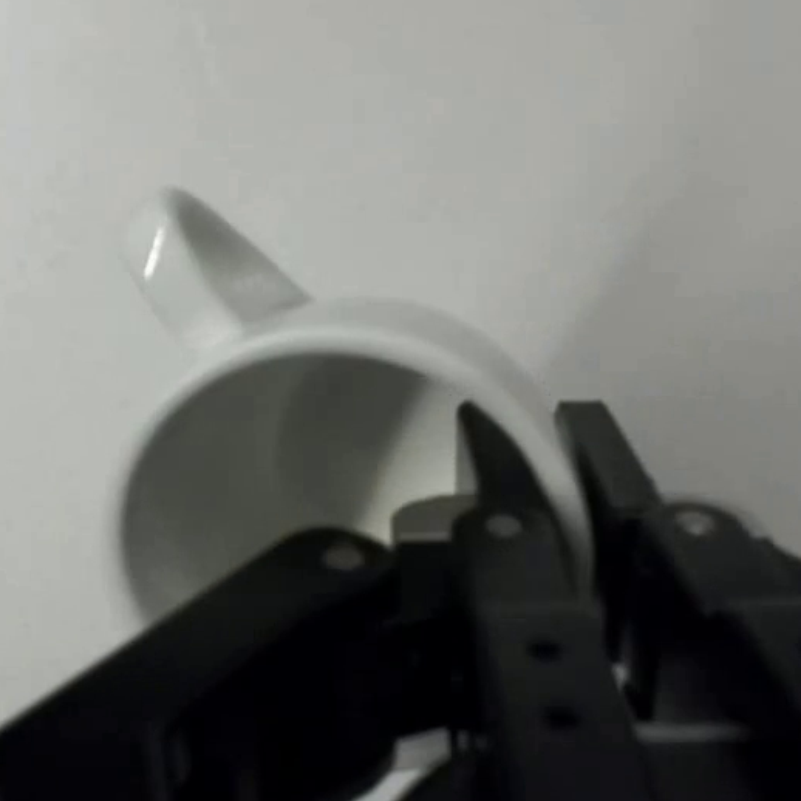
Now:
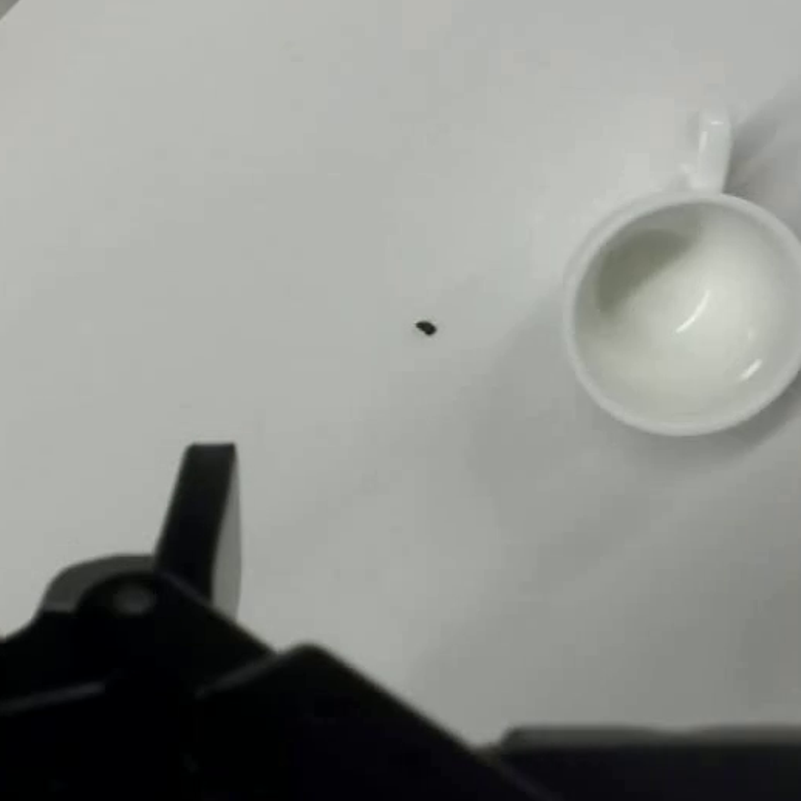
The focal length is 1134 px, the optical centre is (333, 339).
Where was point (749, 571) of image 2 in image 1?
out of view
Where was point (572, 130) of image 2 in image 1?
[61, 589]
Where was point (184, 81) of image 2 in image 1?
out of view
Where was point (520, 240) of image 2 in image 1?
hidden
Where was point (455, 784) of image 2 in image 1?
on the gripper
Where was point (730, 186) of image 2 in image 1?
hidden
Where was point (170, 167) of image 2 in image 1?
out of view
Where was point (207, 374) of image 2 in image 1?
out of view
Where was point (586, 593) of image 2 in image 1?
out of view
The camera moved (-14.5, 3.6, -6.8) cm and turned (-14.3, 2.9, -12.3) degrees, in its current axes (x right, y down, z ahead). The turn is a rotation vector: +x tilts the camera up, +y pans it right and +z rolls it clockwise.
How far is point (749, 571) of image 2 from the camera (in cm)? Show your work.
Same point in image 1: out of view, so can't triangulate
Estimated depth ≈ 35.5 cm
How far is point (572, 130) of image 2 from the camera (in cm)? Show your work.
Same point in image 1: (61, 589)
Lens distortion: small
Without the rotation = (61, 589) rotated by (14.3, -2.9, 12.3) degrees = (-12, 236)
Parallax in x = -12 − 572 = -584 px
Pixels from centre = -12 − 333 = -345 px
Depth = (focal length × move right − pixels from centre × move ahead) ÷ parallax = (1134 × (-14.5) − (-345) × (-6.8)) ÷ (-584) = (-16443 − 2346) ÷ (-584) = -18789 ÷ (-584) = 32.2 cm
